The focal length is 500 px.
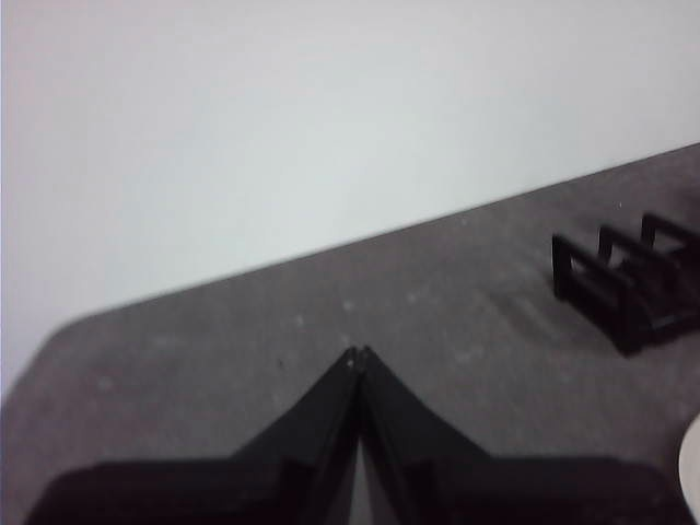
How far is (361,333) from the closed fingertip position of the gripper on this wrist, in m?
0.454

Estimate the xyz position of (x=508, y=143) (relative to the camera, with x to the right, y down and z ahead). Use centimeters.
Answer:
(24.5, -19.6, 81.4)

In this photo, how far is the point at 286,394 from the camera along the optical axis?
515mm

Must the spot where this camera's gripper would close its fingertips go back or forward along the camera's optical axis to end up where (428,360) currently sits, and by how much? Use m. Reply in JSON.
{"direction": "forward", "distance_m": 0.380}

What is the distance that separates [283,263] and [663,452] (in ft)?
1.877

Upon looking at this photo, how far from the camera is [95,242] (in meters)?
0.745

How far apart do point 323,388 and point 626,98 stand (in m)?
0.895

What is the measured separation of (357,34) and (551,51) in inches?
11.93

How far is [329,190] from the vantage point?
2.577 feet

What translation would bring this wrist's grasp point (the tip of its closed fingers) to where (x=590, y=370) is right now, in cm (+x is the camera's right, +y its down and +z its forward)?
(21.1, 7.0, 32.2)

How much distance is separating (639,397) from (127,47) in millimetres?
703

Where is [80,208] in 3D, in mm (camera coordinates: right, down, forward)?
(-401, -80, 721)

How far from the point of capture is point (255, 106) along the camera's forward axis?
2.333 feet

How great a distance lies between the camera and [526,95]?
0.784 metres

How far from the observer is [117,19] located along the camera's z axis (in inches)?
24.99

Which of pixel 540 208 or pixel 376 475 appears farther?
pixel 540 208

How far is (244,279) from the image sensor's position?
779 mm

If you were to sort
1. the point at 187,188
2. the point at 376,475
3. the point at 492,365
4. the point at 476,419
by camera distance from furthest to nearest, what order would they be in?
the point at 187,188 → the point at 492,365 → the point at 476,419 → the point at 376,475

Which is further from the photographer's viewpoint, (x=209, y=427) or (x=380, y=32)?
(x=380, y=32)

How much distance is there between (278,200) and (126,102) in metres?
0.245

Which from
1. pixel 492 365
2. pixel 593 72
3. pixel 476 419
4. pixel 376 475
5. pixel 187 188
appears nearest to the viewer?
pixel 376 475

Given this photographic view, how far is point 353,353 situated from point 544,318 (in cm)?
45.5

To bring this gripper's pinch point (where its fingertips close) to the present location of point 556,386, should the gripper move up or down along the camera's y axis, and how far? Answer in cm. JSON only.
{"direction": "down", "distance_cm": 8.3}

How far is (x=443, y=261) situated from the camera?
27.20 inches

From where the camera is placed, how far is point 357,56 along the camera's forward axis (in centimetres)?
71.0

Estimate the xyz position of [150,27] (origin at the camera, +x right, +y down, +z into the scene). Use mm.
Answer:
(-268, -305, 645)
